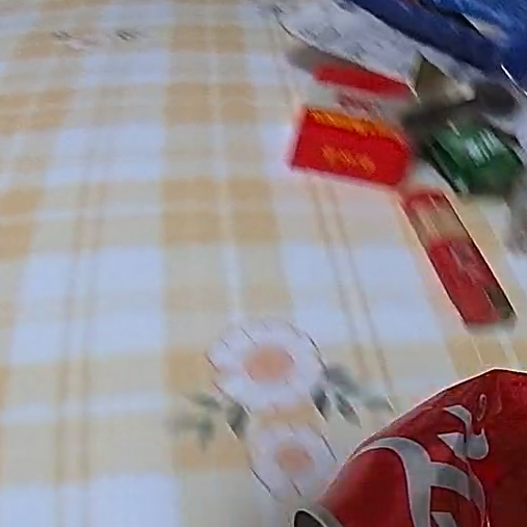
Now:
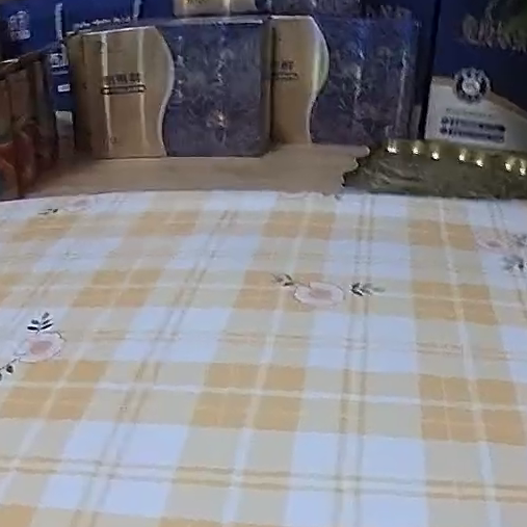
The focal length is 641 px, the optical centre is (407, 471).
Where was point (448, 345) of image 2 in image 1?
[198, 66]
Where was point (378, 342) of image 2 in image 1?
[136, 67]
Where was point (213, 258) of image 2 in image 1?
out of view
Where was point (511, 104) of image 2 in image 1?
out of view
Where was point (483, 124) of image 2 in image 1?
out of view
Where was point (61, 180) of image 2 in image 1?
out of view
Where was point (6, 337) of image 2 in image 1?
out of view
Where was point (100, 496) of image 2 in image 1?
out of view
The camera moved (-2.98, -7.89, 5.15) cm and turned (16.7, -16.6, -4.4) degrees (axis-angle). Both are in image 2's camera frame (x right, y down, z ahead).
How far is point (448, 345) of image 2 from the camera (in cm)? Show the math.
In image 1: (198, 66)
Lens distortion: too large to triangulate
Depth by eye ≈ 34.3 cm
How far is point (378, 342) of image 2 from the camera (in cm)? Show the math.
In image 1: (136, 67)
Lens distortion: too large to triangulate
Depth by eye ≈ 33.9 cm
